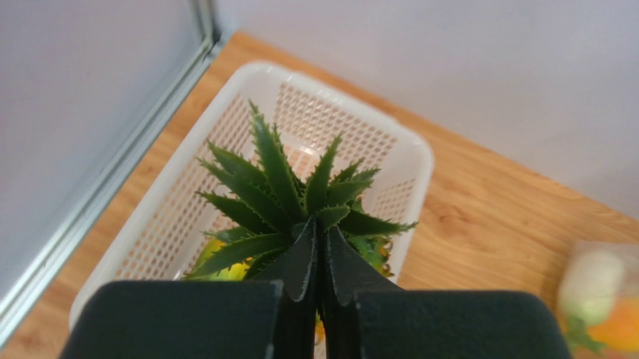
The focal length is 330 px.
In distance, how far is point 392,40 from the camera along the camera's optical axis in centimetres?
43.5

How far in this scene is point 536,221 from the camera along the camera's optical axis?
0.512 meters

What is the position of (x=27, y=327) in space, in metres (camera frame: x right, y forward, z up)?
(-0.329, 0.357, -0.161)

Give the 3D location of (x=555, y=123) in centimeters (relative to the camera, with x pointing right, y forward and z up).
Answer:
(31.9, 44.1, 8.2)

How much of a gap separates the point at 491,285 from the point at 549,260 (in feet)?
0.369

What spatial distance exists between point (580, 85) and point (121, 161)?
592 mm

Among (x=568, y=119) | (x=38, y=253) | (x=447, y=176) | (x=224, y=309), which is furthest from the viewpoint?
(x=447, y=176)

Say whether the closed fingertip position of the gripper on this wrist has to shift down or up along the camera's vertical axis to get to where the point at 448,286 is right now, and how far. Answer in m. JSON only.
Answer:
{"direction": "down", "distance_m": 0.128}

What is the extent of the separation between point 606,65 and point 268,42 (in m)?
0.454

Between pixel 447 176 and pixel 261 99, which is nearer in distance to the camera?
pixel 261 99

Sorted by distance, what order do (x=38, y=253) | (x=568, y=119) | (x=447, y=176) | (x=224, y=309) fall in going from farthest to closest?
1. (x=447, y=176)
2. (x=568, y=119)
3. (x=38, y=253)
4. (x=224, y=309)

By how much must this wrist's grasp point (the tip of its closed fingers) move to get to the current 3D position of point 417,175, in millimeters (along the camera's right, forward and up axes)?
(113, 243, 27)

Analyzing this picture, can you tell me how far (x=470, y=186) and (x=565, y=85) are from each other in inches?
7.33

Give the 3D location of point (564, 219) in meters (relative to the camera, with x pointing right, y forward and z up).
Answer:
(0.392, 0.522, -0.060)

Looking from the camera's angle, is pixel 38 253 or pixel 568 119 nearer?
pixel 38 253

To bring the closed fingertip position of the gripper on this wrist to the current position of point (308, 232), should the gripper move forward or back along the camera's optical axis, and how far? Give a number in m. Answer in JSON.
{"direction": "back", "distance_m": 0.027}

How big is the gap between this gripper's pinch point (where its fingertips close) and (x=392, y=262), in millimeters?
220

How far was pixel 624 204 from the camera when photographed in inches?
20.61

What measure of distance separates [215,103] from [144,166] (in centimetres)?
15.5

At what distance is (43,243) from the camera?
385 mm

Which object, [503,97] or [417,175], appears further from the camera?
[503,97]

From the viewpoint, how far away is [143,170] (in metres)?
0.434

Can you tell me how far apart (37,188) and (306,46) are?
39.6 centimetres

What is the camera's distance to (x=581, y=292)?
400 millimetres

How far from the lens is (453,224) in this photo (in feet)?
1.593

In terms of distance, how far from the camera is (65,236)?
15.55 inches

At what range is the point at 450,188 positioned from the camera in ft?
1.657
